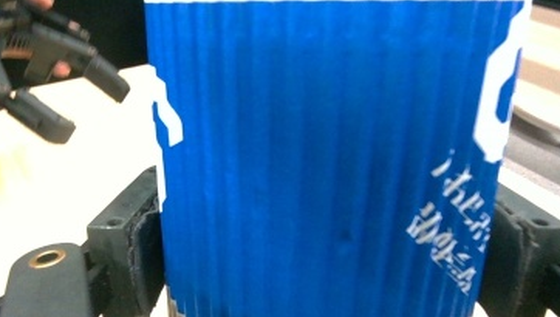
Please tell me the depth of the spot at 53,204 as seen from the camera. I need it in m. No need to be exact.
~0.32 m
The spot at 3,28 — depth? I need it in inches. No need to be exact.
~10 in
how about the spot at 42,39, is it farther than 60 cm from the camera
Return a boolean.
false
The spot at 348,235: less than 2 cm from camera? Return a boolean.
false
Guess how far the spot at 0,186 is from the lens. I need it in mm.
~335 mm
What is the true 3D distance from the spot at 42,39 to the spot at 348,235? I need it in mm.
~318 mm
